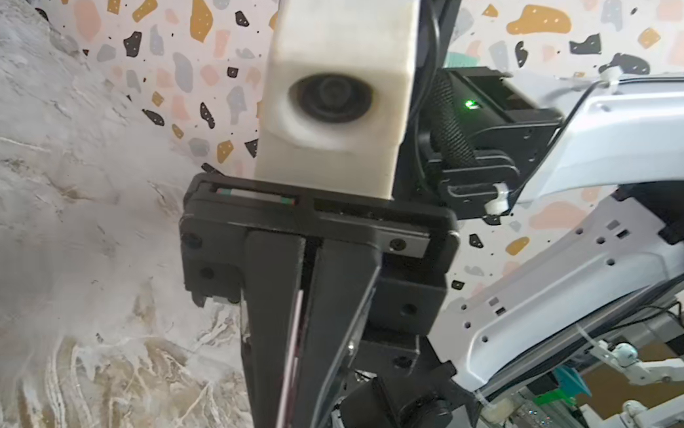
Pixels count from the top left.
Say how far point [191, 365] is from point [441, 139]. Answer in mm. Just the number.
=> 293
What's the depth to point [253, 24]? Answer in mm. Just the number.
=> 701
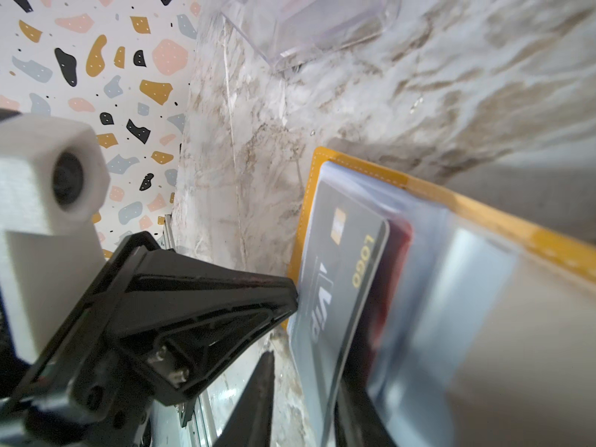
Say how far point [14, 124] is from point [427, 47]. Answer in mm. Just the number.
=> 140
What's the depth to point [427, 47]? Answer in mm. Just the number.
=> 91
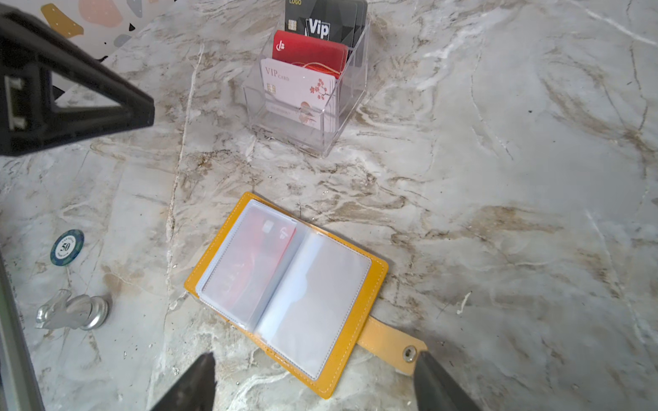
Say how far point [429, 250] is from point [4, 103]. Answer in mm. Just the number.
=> 283
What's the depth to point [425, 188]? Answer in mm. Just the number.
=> 260
